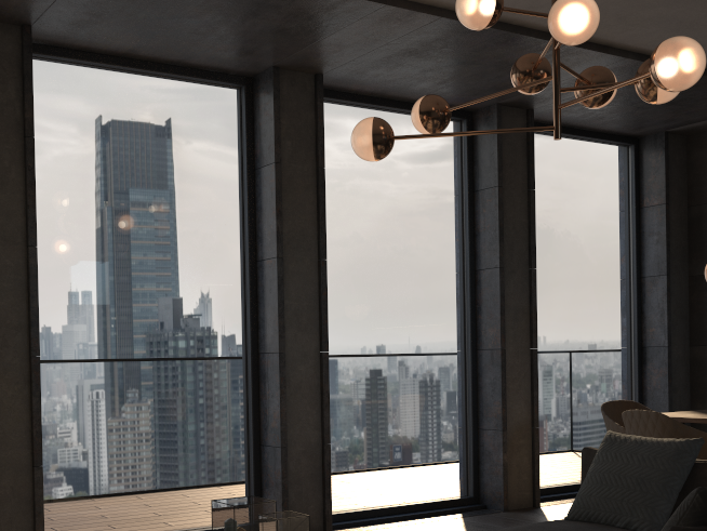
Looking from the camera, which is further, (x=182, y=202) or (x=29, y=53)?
(x=182, y=202)

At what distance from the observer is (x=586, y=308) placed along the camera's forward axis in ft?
26.6

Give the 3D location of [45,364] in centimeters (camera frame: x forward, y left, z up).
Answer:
(541, 178, -57)

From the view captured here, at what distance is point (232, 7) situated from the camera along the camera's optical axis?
5.15 metres

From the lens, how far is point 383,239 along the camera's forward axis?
6.94 metres

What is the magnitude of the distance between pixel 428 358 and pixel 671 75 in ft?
12.5

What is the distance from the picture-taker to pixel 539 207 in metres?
7.89

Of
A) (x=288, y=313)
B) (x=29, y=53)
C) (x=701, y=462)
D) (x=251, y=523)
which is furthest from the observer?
(x=288, y=313)

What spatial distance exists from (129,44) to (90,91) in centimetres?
37

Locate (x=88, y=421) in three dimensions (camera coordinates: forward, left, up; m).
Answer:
(5.52, 1.58, -0.92)

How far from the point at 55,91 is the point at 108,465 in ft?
7.30

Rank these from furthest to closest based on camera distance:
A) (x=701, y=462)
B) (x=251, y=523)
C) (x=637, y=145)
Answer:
(x=637, y=145)
(x=701, y=462)
(x=251, y=523)

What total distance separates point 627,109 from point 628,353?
2.09m

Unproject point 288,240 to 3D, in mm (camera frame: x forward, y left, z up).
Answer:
(6144, 420, 156)

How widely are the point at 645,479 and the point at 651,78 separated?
5.60ft

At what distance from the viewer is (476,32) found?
573 cm

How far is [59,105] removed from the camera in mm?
5630

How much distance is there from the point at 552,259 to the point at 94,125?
3917 mm

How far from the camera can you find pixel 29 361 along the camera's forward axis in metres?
5.09

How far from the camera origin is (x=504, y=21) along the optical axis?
5.71 metres

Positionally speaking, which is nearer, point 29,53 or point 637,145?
point 29,53

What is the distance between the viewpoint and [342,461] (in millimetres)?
6551

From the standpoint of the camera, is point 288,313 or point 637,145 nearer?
point 288,313
